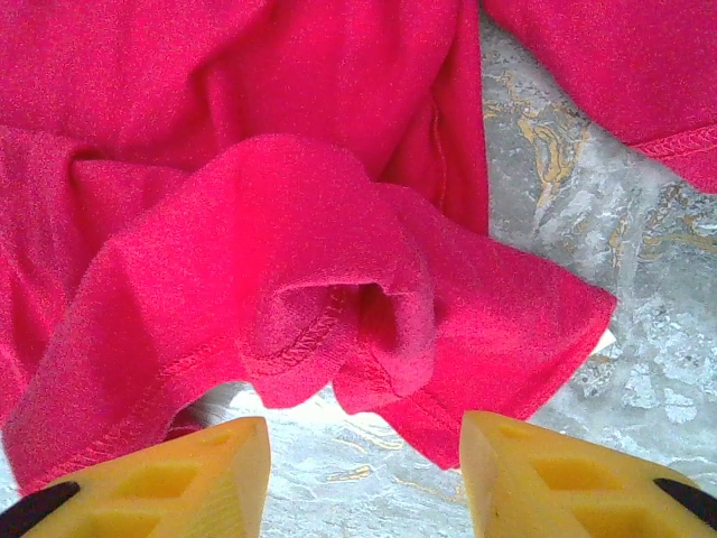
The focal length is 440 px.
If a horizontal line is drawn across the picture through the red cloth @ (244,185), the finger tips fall below it.
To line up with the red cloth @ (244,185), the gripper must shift left.
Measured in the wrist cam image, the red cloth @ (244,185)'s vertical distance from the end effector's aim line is 4.0 cm up.
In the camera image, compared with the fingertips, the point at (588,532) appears lower.
